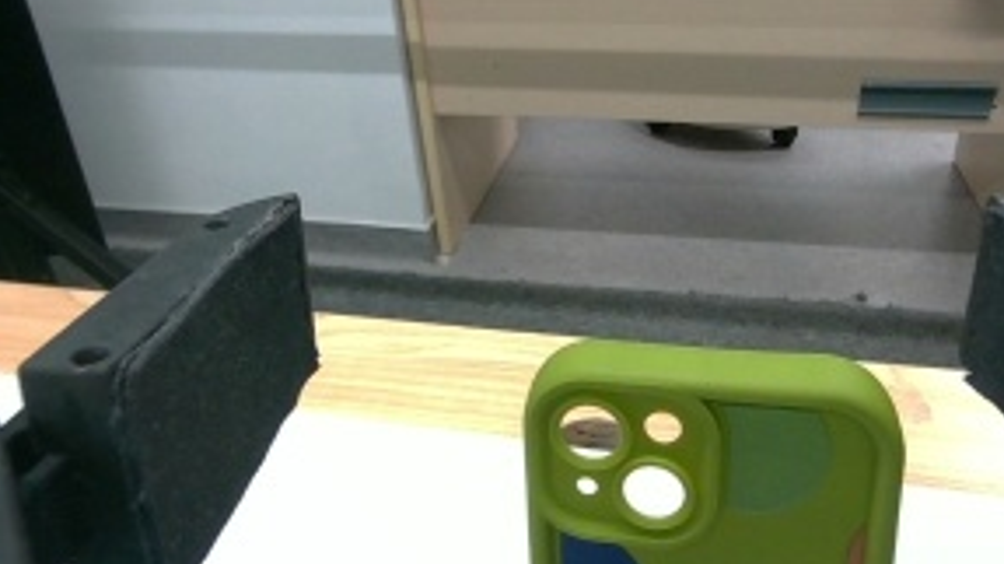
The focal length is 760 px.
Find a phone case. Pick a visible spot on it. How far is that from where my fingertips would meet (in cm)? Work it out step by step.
Where the fingertips would meet: pixel (627, 238), depth ≈ 11.2 cm
Phone case: pixel (715, 453), depth ≈ 15.1 cm
Ahead = object depth - fingertip depth = 15.1 - 11.2 = 3.9 cm
Right of the fingertips ≈ 2.1 cm
Down from the fingertips ≈ 4.6 cm
Distance = √(ahead² + right² + down²) = √(3.9² + 2.1² + 4.6²) = 6.4 cm
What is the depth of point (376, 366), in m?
0.41
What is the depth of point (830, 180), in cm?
183.4
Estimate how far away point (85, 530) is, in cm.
6.4
